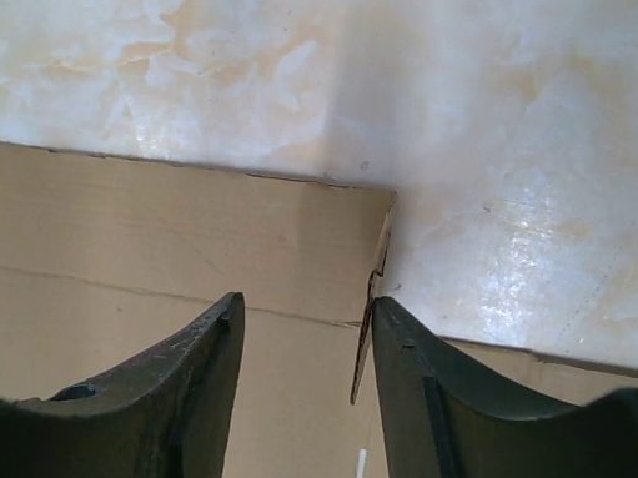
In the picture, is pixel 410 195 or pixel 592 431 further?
pixel 410 195

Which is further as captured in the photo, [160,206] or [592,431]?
[160,206]

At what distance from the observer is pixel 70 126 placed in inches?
8.12

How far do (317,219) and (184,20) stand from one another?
0.303ft

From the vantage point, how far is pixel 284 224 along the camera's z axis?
0.202 meters

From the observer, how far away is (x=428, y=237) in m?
0.193

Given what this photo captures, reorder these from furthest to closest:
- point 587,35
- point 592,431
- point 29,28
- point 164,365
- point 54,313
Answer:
point 54,313
point 29,28
point 587,35
point 164,365
point 592,431

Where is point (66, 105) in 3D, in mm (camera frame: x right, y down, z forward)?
(-106, -56, 204)

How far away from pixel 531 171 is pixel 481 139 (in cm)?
2.2

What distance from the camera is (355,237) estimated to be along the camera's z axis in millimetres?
198

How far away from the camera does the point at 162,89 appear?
7.69 inches

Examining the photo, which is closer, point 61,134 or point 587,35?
point 587,35

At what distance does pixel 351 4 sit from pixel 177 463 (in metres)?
0.160

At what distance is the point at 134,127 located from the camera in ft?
0.661

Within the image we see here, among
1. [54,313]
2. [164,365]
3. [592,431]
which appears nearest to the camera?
[592,431]

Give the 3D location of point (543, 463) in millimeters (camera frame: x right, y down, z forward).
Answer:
(23, 23, 49)

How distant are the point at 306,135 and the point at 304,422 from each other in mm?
130

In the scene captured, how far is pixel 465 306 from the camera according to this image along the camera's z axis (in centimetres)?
19.8

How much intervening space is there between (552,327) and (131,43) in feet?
0.663

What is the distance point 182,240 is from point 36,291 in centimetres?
8.2

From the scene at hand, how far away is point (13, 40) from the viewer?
20.0 cm

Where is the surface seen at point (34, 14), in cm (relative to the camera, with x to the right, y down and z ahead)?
(-11.6, -9.1, 19.6)

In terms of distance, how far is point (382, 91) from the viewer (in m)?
0.182
